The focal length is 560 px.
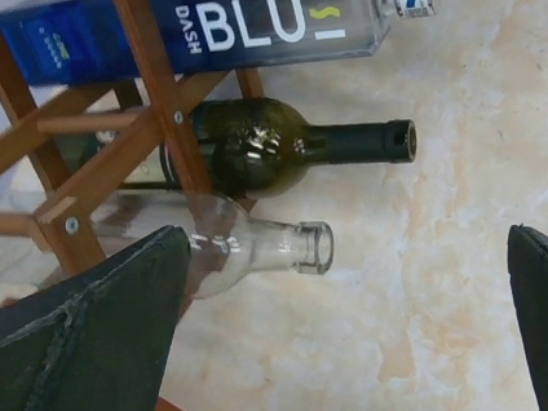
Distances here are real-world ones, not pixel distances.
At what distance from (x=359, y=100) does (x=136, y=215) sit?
0.21 metres

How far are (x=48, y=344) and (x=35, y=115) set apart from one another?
353mm

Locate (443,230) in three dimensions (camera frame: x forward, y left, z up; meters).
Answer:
(0.422, -0.132, -0.020)

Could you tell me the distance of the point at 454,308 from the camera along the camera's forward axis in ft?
1.34

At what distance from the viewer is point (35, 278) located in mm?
409

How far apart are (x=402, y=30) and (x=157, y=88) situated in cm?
23.3

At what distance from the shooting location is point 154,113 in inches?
13.75

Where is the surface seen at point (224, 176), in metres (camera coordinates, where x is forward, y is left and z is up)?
(0.406, 0.034, 0.021)

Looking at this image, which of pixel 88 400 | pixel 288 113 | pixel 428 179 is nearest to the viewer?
pixel 88 400

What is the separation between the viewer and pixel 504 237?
1.314 feet

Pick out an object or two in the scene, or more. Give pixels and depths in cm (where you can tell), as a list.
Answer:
- clear bottle [265,246]
- dark green bottle [279,141]: 39.0 cm
- blue square bottle [229,22]: 34.1 cm

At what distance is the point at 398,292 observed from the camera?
431 millimetres

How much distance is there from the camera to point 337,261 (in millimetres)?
458

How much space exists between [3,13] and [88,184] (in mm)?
191

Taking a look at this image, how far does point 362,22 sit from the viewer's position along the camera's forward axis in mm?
309

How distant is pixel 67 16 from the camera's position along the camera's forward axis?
39.3cm

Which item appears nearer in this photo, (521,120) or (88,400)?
(88,400)
